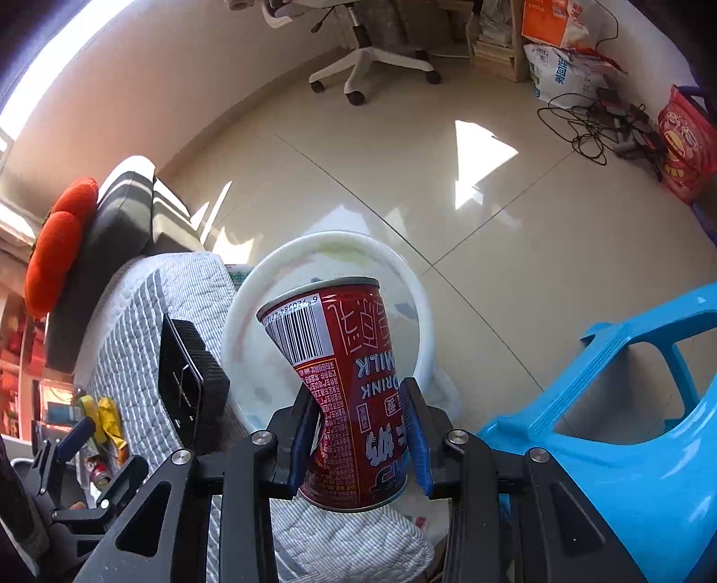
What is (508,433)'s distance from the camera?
1.164 feet

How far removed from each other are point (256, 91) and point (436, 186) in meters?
1.312

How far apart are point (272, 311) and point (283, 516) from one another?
0.239 m

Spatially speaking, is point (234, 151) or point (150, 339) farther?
point (234, 151)

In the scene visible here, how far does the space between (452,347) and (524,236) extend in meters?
0.310

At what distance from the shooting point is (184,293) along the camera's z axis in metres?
0.350

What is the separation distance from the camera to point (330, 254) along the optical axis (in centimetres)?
26.4

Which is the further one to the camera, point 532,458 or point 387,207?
point 387,207

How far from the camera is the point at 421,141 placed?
702 mm

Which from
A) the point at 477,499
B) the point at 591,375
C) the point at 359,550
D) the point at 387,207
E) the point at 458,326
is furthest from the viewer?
the point at 387,207

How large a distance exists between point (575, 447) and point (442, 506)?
0.701 feet

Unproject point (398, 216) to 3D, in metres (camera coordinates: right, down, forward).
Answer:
(0.092, -0.233, 0.632)

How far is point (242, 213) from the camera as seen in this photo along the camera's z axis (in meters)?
0.819

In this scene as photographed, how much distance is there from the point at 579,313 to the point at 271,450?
0.606 m

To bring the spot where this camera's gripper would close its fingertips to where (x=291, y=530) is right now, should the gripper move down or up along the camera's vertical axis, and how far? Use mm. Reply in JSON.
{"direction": "down", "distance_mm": 180}

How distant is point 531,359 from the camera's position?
0.448 meters

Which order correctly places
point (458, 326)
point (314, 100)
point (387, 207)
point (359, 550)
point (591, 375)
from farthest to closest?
point (314, 100)
point (387, 207)
point (458, 326)
point (591, 375)
point (359, 550)

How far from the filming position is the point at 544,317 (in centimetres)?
46.4

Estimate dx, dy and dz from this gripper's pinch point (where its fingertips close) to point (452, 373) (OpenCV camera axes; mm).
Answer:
(170, 76, 356)

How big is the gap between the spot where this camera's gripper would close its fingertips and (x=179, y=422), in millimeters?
195

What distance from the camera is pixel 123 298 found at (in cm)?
41.0

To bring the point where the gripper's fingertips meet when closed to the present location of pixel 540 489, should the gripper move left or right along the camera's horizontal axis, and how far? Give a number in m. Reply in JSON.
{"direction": "right", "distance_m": 0.046}

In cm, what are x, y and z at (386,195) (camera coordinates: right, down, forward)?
(6.8, -30.3, 66.4)

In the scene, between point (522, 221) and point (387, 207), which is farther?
point (387, 207)

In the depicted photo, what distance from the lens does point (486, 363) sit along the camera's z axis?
472 millimetres

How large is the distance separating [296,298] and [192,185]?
1.346 m

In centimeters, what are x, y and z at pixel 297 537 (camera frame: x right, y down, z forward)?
(-6.2, 22.2, 20.2)
